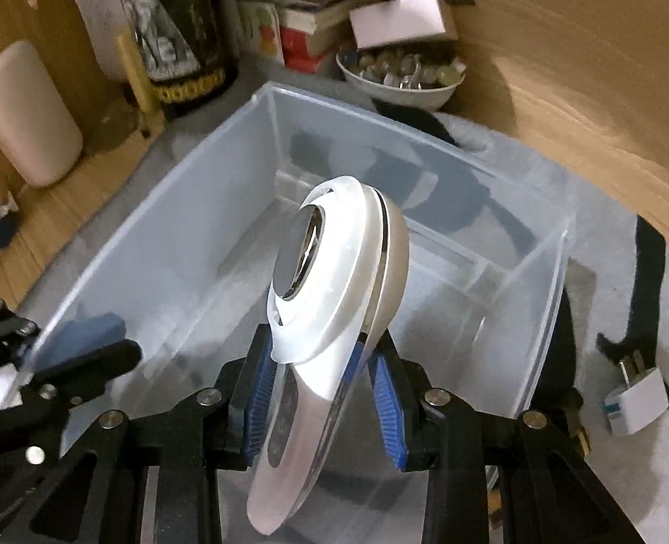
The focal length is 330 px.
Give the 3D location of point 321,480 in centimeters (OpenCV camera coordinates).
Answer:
(-0.5, 10.0, 13.6)

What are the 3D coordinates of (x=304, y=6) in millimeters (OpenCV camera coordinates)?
(-19, -192, 182)

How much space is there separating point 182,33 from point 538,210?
234mm

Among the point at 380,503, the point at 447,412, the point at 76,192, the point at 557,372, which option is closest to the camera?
the point at 447,412

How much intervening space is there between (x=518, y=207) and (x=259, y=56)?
23.5cm

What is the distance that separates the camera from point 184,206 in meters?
0.136

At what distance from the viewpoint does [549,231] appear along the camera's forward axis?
0.124 m

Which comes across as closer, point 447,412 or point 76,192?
point 447,412

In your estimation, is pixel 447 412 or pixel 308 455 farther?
pixel 308 455

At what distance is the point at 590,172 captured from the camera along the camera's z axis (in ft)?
0.813

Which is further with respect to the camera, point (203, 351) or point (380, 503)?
point (203, 351)

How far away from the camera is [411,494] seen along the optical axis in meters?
0.131

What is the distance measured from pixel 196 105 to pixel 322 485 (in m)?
0.263

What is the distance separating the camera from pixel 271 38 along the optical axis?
21.2 cm

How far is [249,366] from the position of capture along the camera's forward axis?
90 millimetres

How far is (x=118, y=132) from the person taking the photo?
0.272 m

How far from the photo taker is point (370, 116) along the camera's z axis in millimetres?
136

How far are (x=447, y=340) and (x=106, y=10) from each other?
413 mm

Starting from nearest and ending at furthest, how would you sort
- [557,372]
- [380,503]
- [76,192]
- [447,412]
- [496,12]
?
[447,412]
[380,503]
[557,372]
[496,12]
[76,192]

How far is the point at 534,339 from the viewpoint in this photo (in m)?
0.100

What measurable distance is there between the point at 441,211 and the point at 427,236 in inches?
0.95

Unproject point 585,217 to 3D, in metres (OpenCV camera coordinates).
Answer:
(0.199, -0.039, 0.202)

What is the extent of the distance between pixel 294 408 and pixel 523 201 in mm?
123
